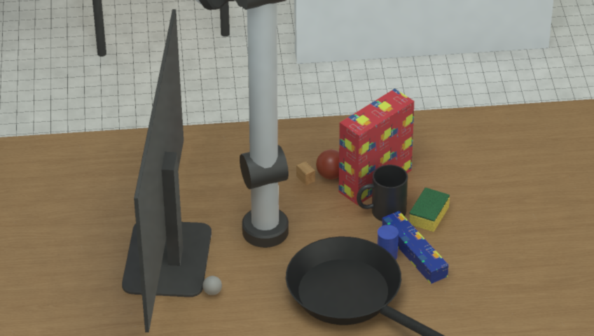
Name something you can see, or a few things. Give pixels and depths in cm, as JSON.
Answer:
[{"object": "box", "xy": [375, 142], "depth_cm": 419.4}, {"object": "block", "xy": [305, 173], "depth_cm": 430.0}]

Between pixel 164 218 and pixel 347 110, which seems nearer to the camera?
pixel 164 218

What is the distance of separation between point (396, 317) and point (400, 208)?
338mm

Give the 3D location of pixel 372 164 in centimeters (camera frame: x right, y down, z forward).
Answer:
(16.3, -0.7, 423.0)

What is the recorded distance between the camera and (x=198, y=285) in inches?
160.50

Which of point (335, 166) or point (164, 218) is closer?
point (164, 218)

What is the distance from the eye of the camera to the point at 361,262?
4133mm

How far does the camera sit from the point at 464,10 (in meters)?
5.766

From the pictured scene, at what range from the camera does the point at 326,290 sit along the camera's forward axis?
4.072 metres

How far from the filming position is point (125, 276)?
410.0 centimetres

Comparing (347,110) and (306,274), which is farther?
(347,110)

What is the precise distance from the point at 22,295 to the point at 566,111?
1.325m

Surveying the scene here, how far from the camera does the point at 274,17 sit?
379.0cm

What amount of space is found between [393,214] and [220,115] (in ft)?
5.111

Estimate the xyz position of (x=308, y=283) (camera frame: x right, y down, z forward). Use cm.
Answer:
(2.4, 24.2, 408.7)

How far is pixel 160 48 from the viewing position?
5.907m

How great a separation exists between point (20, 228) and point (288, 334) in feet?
2.170

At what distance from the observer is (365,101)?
5715mm
